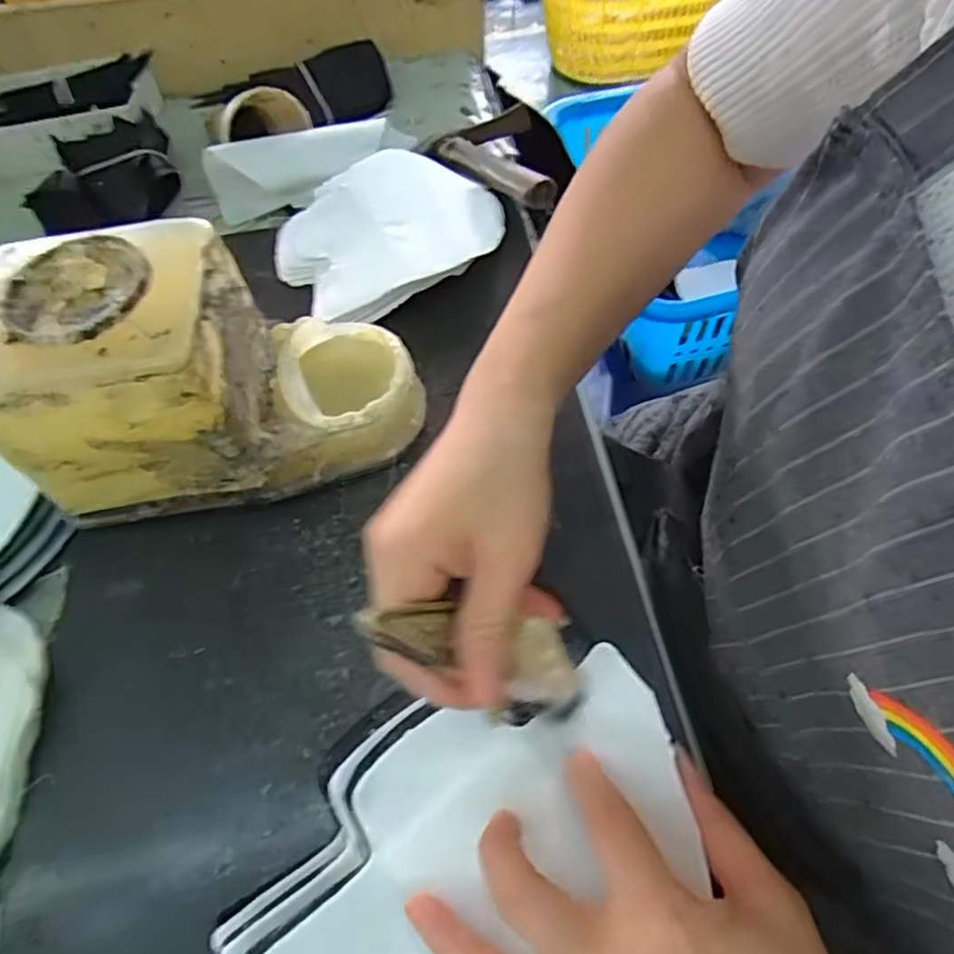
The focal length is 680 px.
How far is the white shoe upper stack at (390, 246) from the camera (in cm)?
48.9
